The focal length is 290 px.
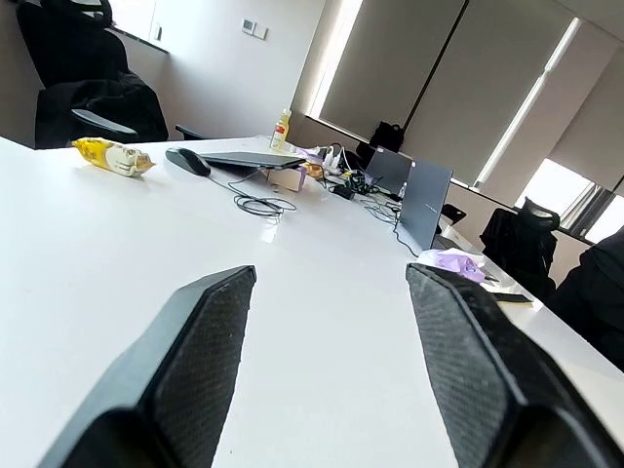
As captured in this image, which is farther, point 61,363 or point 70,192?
point 70,192

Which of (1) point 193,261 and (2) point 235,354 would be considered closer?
(2) point 235,354

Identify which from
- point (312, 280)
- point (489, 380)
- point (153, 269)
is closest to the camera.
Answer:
point (489, 380)

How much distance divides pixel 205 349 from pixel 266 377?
0.203 m

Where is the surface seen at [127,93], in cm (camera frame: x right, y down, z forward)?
(-82.8, -68.0, 125.5)

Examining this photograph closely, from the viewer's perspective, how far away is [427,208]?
858 mm

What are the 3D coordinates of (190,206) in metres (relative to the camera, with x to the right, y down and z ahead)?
(-0.216, -0.078, 0.484)

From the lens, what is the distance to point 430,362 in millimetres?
82

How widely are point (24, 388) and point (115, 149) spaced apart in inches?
16.22

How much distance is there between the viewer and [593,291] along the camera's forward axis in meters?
0.795

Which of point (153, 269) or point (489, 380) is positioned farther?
point (153, 269)

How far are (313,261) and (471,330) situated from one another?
0.429 meters

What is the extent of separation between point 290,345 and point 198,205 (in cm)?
32.4

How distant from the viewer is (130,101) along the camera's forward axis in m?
1.261

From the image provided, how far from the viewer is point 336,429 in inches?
9.24

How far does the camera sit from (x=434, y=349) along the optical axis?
0.261 ft

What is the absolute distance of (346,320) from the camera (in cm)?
37.6

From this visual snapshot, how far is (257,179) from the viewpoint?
2.666 feet

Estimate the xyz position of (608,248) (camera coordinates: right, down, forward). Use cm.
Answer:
(78.5, -1.6, 80.8)

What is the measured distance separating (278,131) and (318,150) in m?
0.211

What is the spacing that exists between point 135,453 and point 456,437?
6.4cm

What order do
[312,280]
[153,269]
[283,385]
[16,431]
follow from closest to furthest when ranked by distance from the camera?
[16,431] < [283,385] < [153,269] < [312,280]

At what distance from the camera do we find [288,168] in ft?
2.759
